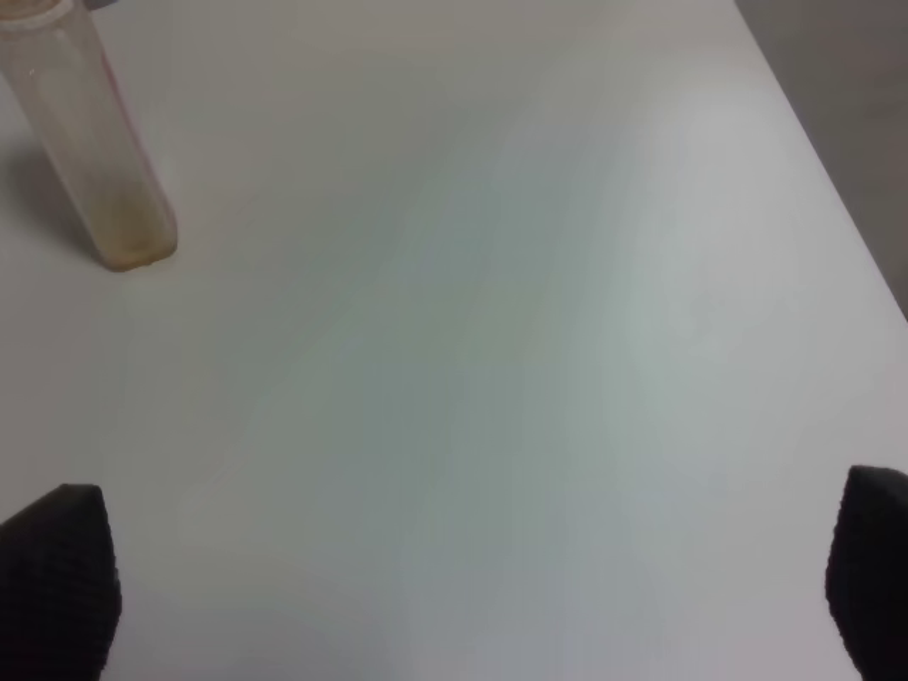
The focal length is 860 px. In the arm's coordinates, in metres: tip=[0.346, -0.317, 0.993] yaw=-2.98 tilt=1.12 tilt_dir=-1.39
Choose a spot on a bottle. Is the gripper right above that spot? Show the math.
Bottle: at (54, 67)
Where the gripper would land: below the picture
Gap right in the picture ≈ -0.165 m
Gap up in the picture ≈ 0.271 m
Picture right, in the arm's axes = (cos(yaw), sin(yaw)) = (cos(-2.98), sin(-2.98)) = (-0.987, -0.161)
Picture up, in the arm's axes = (-sin(yaw), cos(yaw)) = (0.161, -0.987)
Move = gap right * picture right + gap up * picture up = -0.165 * (-0.987, -0.161) + 0.271 * (0.161, -0.987) = (0.206, -0.241) m
New position = tip + move = (0.346, -0.317) + (0.206, -0.241) = (0.552, -0.558) m
Length of the move = sqrt(0.206^2 + (-0.241)^2) = 0.317 m
Lined up (within 0.02 m)? 0.317 >= 0.02, so no
